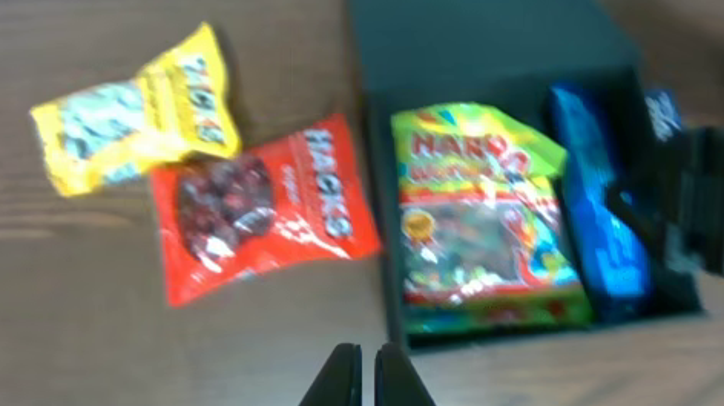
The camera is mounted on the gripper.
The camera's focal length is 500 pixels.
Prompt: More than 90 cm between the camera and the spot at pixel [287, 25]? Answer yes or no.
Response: no

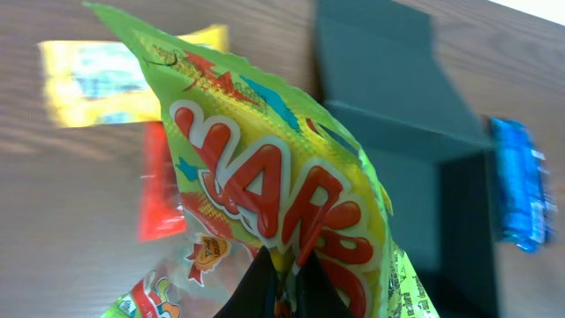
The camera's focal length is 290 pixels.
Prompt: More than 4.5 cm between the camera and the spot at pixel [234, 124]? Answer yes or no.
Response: yes

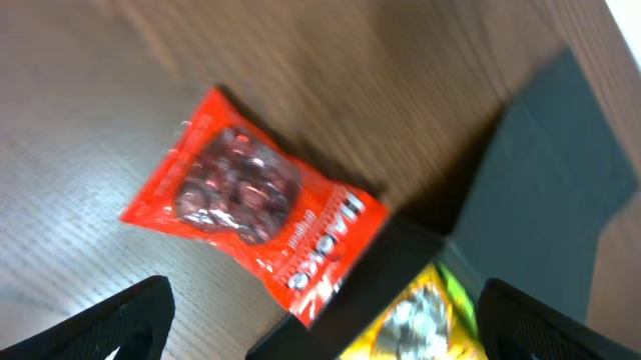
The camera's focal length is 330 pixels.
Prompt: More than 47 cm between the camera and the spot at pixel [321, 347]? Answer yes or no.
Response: no

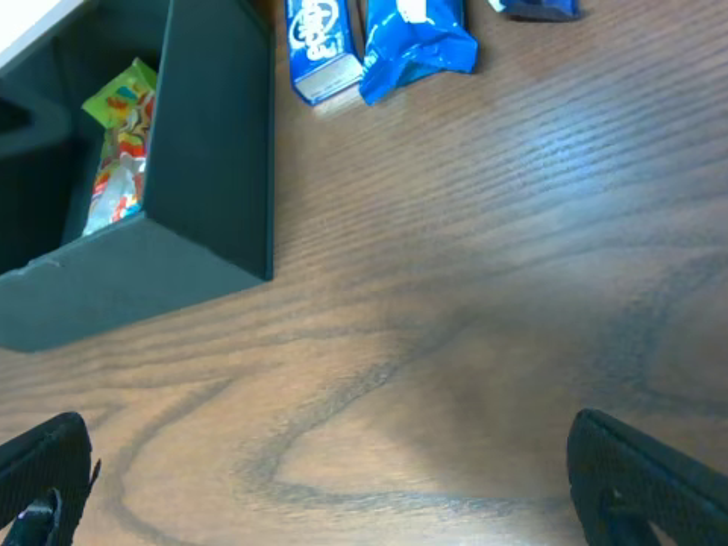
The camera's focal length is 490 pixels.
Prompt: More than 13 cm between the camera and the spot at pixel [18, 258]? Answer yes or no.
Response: yes

